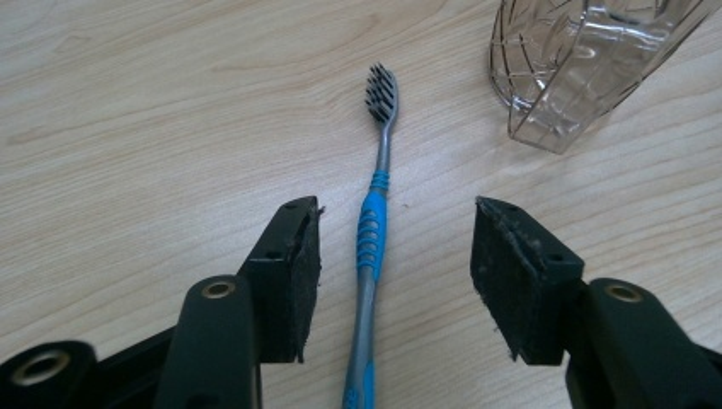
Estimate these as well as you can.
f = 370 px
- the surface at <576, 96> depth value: 11.6 cm
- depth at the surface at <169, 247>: 17.2 cm
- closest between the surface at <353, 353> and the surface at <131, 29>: the surface at <353, 353>
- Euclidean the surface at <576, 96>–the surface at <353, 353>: 11.9 cm
